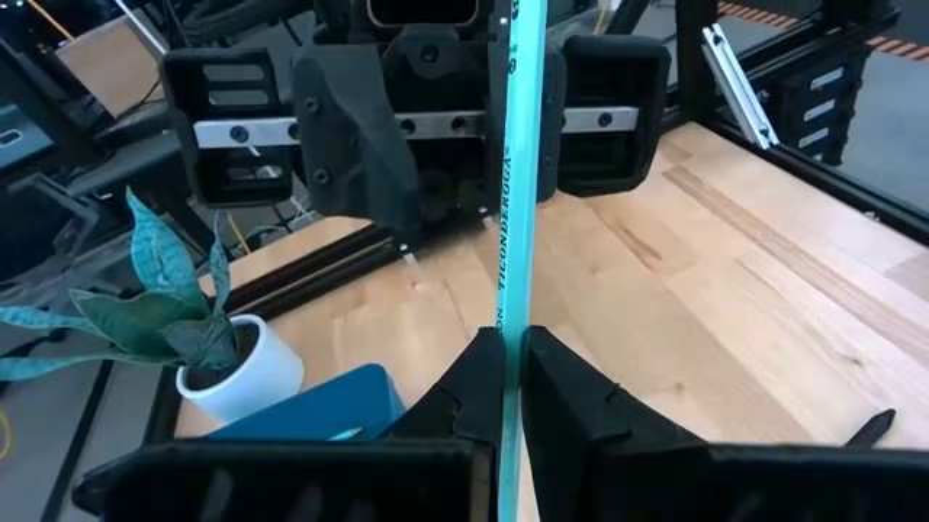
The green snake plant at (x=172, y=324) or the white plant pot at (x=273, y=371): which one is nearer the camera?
the green snake plant

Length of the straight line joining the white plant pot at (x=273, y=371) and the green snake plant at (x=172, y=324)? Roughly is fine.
~0.11 m

